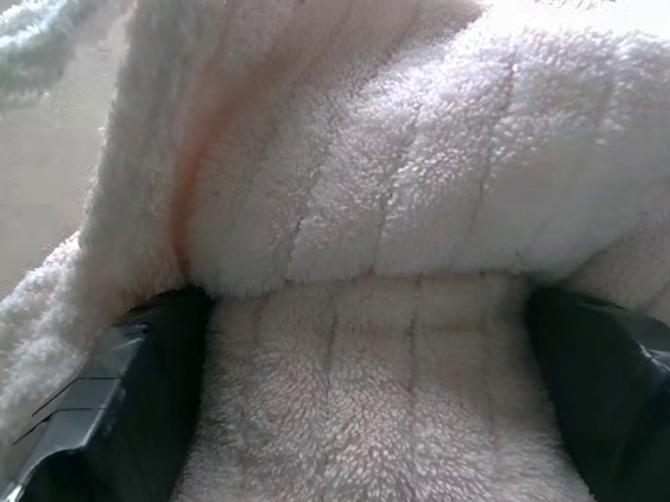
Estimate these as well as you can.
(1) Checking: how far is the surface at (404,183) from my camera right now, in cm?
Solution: 7.1 centimetres
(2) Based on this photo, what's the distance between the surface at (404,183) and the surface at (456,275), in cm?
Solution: 2.0 centimetres
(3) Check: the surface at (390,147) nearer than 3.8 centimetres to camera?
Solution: No
